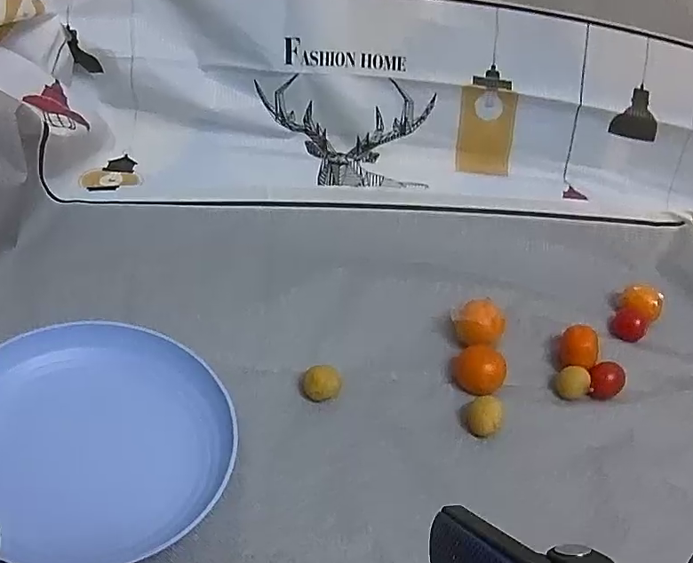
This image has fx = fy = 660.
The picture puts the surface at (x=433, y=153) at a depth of 71.7 centimeters.
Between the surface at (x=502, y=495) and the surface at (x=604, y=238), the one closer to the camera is the surface at (x=502, y=495).
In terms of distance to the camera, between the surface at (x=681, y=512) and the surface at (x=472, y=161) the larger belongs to the surface at (x=472, y=161).
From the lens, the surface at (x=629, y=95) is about 65.7 centimeters away.
